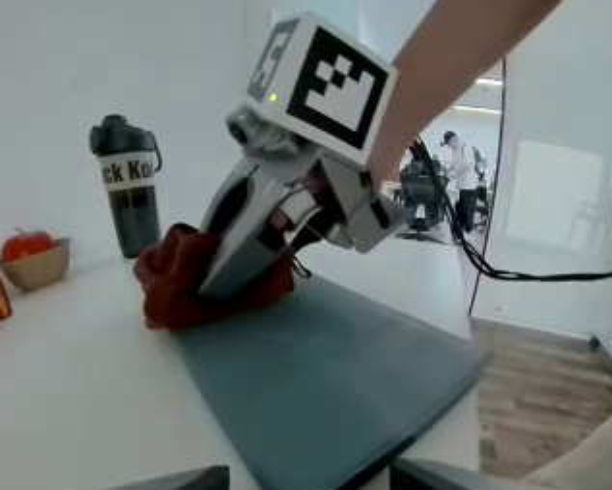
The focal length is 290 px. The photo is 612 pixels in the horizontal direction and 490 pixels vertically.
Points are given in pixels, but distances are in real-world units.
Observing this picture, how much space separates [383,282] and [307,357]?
174 mm

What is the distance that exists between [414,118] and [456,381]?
18.0cm

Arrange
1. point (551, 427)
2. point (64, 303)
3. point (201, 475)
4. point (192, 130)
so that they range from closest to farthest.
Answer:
point (201, 475) < point (64, 303) < point (192, 130) < point (551, 427)

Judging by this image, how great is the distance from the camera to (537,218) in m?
1.98

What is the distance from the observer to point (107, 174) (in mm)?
400

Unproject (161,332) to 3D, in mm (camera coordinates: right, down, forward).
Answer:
(-117, 66, 210)

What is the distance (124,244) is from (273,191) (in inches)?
14.63

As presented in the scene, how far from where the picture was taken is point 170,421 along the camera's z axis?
0.399 ft

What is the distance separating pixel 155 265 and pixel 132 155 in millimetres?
288

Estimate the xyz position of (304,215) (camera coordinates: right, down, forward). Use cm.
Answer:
(-0.1, -2.0, 20.1)

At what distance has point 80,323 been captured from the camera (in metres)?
0.23

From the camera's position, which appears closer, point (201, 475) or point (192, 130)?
point (201, 475)

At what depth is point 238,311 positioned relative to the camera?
0.22 meters

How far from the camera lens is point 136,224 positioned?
0.43 metres

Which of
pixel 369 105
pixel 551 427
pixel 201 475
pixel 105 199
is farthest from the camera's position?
pixel 551 427

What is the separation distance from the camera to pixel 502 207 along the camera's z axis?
2099 mm

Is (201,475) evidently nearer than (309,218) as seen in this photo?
Yes

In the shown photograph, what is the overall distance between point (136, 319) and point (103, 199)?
16.14 inches

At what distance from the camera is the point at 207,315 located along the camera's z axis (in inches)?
8.11

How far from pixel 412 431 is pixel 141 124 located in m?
0.72

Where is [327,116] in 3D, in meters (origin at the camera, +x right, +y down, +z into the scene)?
(0.012, -0.071, 0.162)

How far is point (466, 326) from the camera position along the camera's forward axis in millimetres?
219

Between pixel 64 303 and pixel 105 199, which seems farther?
pixel 105 199
